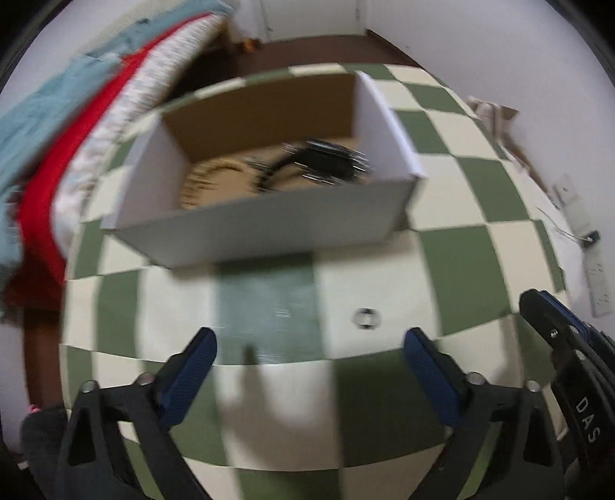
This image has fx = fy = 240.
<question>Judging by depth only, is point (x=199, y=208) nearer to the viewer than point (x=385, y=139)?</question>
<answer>yep</answer>
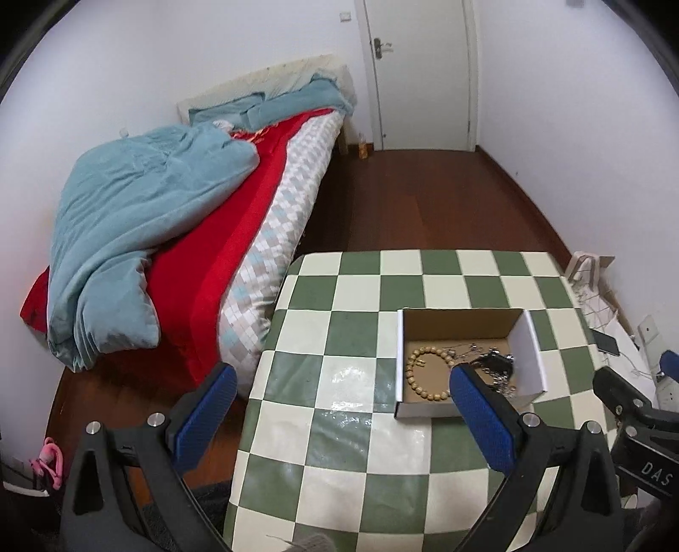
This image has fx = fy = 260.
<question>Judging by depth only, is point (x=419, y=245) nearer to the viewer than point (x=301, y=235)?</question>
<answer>nope</answer>
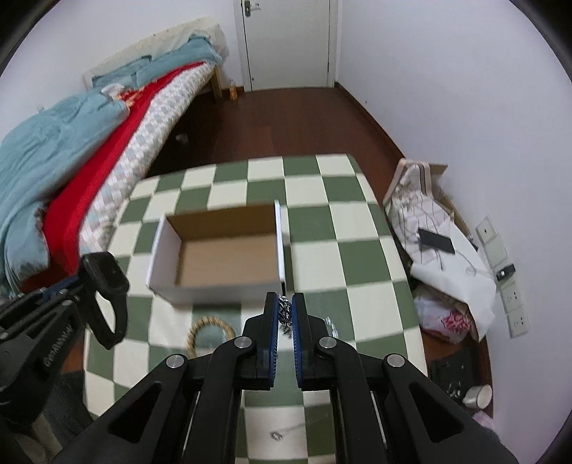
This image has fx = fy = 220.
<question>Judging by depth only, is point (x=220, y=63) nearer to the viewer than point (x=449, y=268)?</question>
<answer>nope</answer>
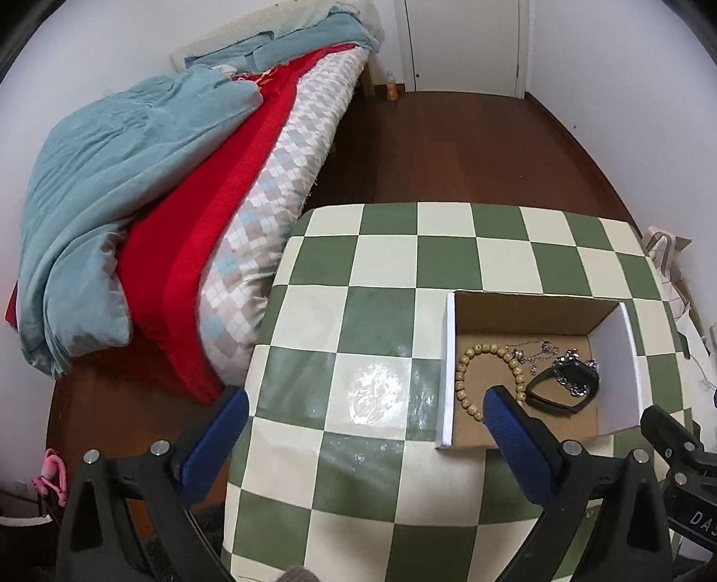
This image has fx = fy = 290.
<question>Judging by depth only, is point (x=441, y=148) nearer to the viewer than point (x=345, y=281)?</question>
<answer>nope</answer>
